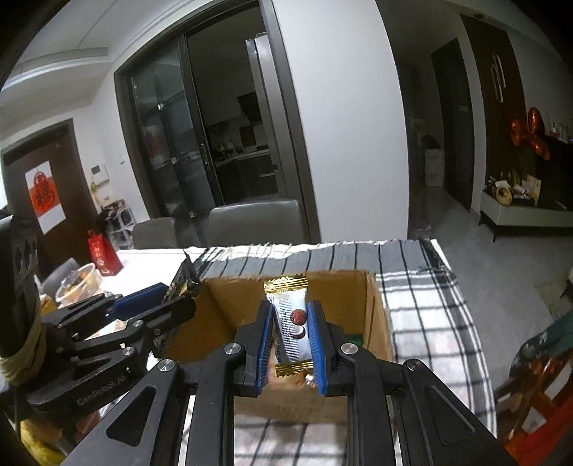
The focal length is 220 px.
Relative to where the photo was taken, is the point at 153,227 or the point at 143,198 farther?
the point at 143,198

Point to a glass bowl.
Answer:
[77,283]

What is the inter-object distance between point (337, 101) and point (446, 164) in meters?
2.495

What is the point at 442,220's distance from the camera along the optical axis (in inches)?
75.27

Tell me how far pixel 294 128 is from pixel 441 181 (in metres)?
2.718

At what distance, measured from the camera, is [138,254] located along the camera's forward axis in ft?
2.762

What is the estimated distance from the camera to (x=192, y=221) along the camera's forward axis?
1847 mm

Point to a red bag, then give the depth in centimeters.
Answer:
(102, 256), 67.9 centimeters

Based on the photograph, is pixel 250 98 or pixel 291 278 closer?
pixel 291 278

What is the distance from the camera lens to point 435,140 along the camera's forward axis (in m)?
2.476

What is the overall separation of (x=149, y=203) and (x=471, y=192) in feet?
11.293

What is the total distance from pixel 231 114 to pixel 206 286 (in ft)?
12.093

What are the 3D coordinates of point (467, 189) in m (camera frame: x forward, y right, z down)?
(1.949, 2.133, -0.688)

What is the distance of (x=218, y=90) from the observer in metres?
2.848

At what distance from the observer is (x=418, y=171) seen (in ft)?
9.059

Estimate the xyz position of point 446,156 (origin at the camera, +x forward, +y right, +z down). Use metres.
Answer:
(2.371, 2.232, -1.287)

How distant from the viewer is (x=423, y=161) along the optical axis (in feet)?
8.795

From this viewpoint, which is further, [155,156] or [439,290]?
[155,156]

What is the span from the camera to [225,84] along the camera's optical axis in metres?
2.769
